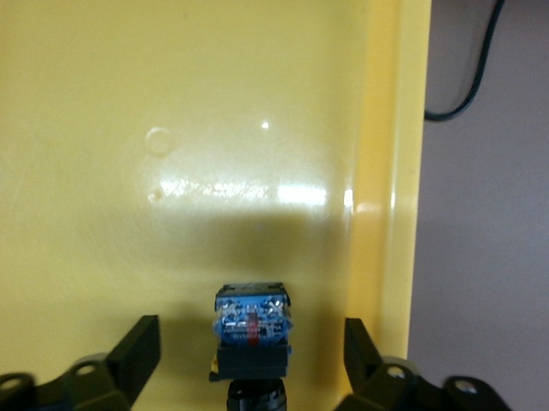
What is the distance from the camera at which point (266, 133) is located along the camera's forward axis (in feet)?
0.60

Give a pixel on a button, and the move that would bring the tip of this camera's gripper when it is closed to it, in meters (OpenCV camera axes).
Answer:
(251, 330), offset (-0.001, -0.002, -0.010)

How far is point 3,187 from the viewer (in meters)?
0.18

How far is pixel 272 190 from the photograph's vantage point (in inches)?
7.14

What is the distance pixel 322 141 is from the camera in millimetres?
183

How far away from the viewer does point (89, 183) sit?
179 mm

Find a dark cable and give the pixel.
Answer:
[476,81]

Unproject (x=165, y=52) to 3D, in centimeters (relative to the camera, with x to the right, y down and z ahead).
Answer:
(-6.1, -8.5, 18.2)

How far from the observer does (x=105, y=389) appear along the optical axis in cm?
9.8

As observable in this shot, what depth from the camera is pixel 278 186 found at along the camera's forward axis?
0.18 metres

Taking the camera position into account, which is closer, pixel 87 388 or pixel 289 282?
pixel 87 388

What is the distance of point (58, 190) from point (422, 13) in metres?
0.20

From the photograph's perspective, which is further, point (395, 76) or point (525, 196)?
point (525, 196)

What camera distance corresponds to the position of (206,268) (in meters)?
0.18

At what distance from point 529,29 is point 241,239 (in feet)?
0.66

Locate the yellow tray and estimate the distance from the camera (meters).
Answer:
[215,128], 0.181 meters

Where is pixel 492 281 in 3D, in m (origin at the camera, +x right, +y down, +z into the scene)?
(0.121, 0.042, 0.184)

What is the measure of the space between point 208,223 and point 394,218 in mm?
95

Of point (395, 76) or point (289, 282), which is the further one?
point (289, 282)
